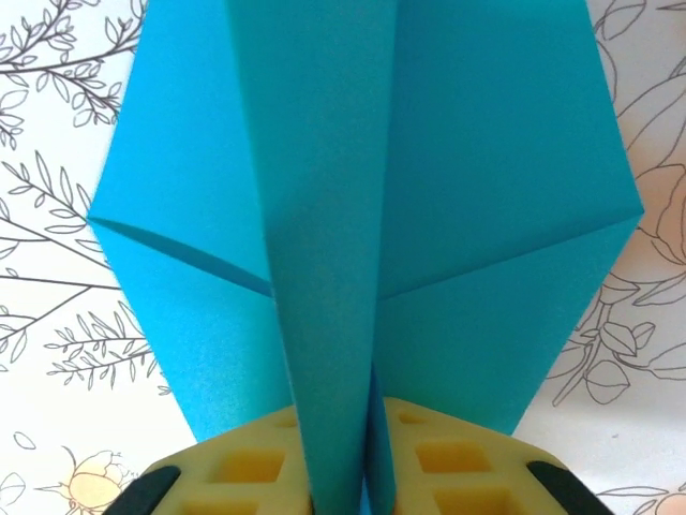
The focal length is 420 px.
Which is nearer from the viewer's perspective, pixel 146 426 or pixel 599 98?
pixel 599 98

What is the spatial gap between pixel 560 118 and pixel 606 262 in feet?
0.095

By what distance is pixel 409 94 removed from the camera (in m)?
0.075

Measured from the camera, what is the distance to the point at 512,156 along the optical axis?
0.077 m

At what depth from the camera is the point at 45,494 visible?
0.341ft

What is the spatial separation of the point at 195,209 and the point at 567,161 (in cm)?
7.1

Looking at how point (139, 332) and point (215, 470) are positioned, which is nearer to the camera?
point (215, 470)

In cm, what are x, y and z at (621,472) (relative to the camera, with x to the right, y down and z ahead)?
(6.1, 4.8, 9.2)

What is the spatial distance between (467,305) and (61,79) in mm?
96

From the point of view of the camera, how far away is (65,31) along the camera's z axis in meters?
0.086

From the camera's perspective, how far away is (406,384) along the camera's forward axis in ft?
0.282

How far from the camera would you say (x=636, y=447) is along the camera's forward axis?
0.297 feet

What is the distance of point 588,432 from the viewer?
0.298 feet

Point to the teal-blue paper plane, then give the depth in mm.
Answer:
(449, 150), 77 mm

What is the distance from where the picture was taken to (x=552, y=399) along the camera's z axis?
0.296ft

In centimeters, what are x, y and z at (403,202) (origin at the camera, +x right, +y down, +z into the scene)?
(1.1, -1.0, 7.8)

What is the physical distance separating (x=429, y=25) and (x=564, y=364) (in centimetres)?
7.3
